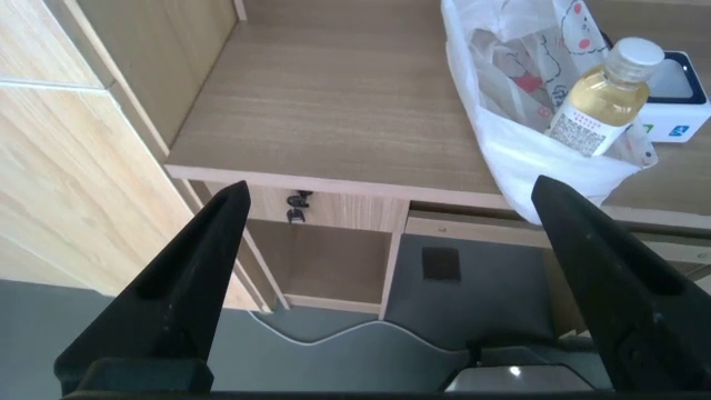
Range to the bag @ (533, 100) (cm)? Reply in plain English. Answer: Its depth is about 48.8 cm.
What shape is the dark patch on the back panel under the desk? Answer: Roughly square
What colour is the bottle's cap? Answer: White
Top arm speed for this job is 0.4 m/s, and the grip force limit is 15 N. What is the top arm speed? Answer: The top arm speed is 0.4 m/s.
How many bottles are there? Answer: There is one bottle.
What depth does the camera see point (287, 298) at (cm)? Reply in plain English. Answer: 99.0 cm, roughly.
